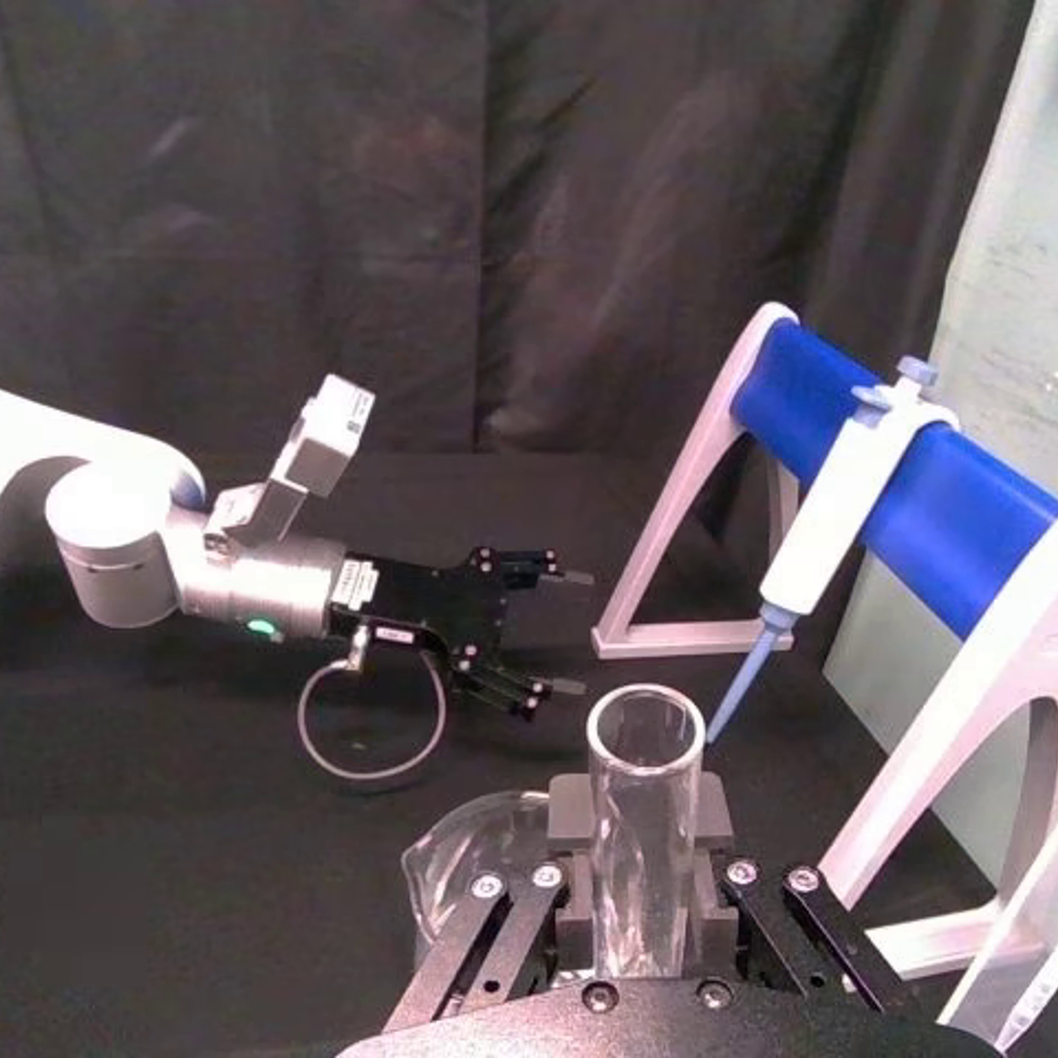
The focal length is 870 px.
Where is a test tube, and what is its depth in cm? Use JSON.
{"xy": [642, 728], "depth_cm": 14.0}
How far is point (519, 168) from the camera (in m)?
0.801
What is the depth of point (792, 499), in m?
0.628
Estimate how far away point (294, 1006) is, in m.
0.401
